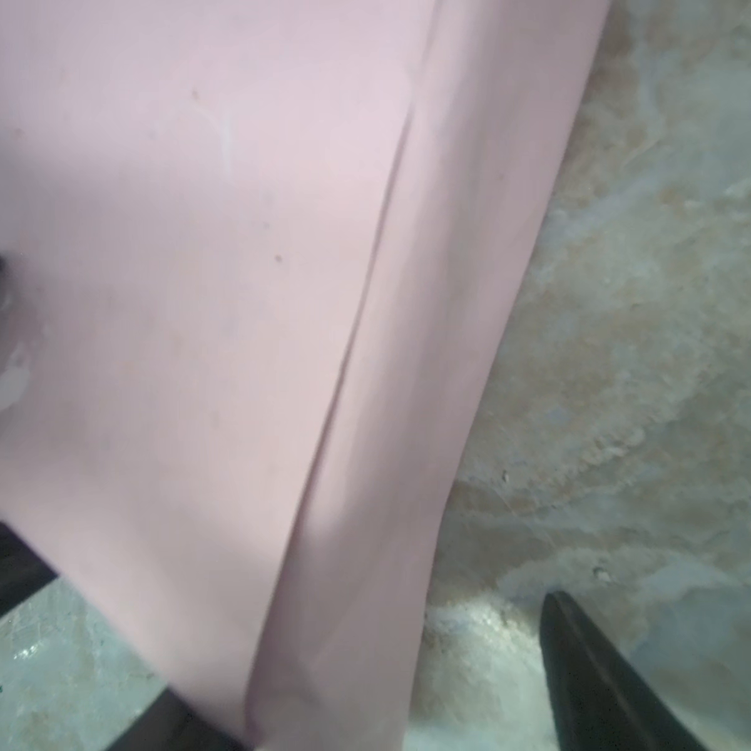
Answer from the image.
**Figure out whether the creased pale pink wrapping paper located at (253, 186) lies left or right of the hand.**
left

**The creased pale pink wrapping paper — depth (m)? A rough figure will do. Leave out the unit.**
0.06

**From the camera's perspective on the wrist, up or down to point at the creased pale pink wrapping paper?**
up

